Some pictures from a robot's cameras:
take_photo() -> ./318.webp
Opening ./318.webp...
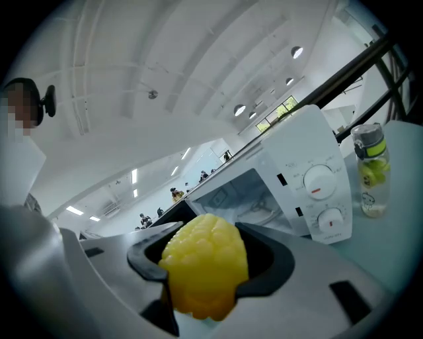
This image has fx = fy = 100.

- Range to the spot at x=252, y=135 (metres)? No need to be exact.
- About 5.7 metres.
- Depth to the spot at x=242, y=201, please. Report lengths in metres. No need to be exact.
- The spot at x=242, y=201 sits about 0.5 metres away.
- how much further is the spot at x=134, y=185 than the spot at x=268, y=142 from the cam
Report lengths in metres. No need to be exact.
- It's 3.7 metres farther away.
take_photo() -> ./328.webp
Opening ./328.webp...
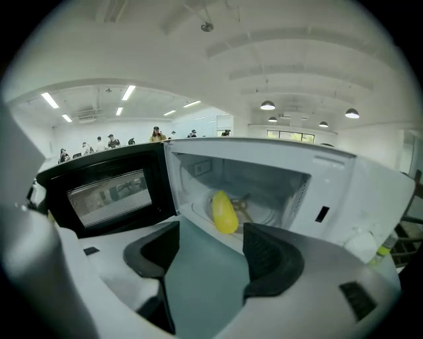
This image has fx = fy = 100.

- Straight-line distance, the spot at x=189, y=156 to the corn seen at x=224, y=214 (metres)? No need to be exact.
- About 0.2 metres apart.
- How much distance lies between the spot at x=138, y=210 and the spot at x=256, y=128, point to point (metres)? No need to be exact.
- Estimated: 6.6 metres.
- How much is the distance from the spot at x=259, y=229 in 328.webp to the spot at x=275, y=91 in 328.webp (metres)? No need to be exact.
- Estimated: 4.9 metres.
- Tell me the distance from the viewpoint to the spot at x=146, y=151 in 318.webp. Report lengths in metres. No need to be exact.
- It's 2.0 metres away.
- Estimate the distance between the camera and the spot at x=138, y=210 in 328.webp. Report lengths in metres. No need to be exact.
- 0.2 metres from the camera.
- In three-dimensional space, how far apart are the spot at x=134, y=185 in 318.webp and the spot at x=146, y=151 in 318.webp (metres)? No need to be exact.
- About 2.9 metres.
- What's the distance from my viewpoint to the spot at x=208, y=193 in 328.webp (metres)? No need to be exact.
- 0.4 metres, roughly.
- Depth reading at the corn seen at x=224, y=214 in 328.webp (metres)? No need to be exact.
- About 0.2 metres from the camera.
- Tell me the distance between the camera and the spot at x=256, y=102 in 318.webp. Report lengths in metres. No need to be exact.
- Looks like 4.5 metres.
